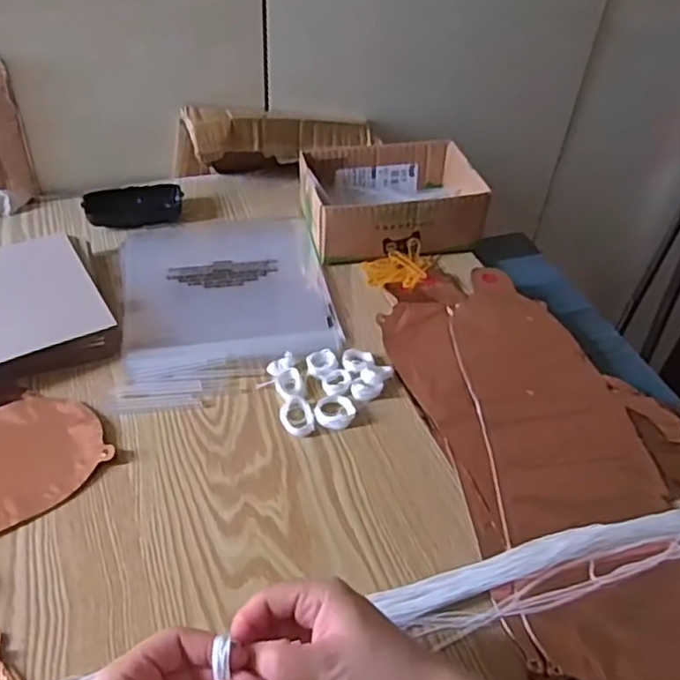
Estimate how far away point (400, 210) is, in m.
0.703
